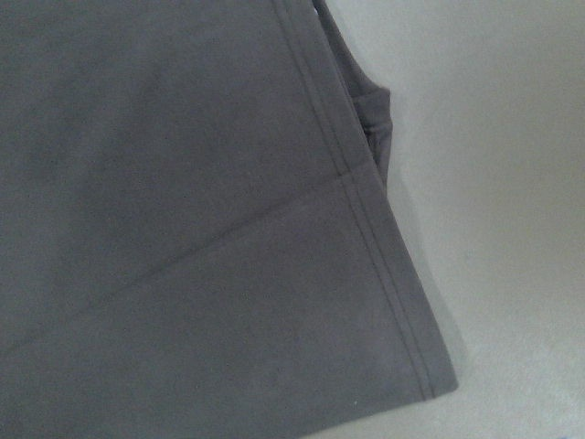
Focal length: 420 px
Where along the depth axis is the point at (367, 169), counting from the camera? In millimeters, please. Approx. 246 millimeters.
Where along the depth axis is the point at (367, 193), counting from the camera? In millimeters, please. Approx. 246 millimeters.
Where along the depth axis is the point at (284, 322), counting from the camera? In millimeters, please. Approx. 252 millimeters.
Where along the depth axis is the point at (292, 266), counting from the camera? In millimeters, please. Approx. 251 millimeters.
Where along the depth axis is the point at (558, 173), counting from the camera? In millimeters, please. Approx. 241 millimeters.
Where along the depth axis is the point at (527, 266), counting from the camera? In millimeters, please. Approx. 243 millimeters.
